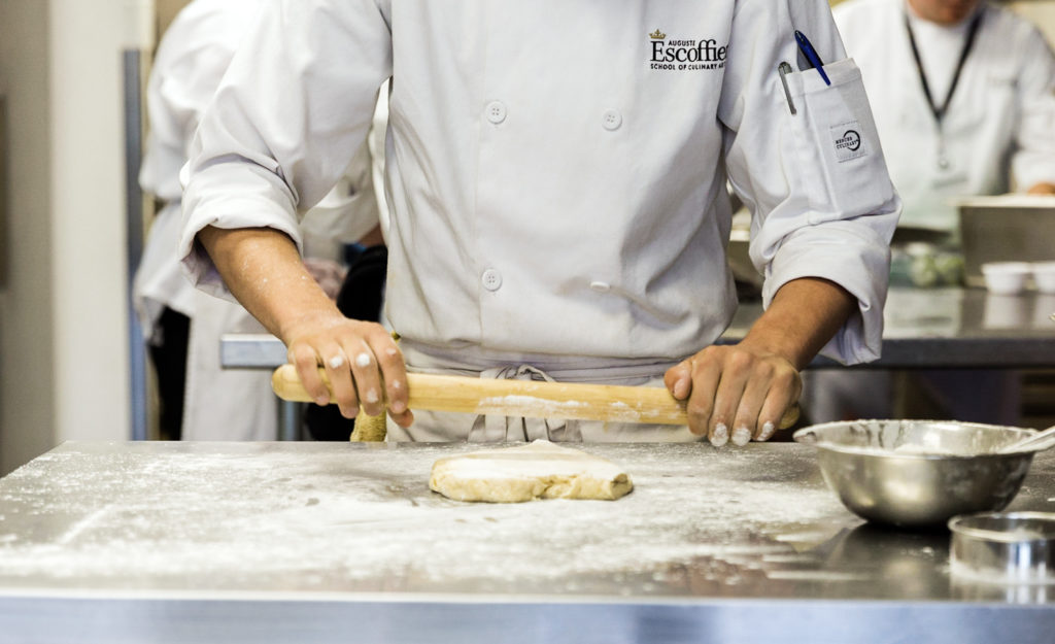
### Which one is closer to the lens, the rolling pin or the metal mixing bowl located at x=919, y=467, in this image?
The metal mixing bowl

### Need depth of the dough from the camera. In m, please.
Around 1.60 metres

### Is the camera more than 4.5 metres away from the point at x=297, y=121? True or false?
False

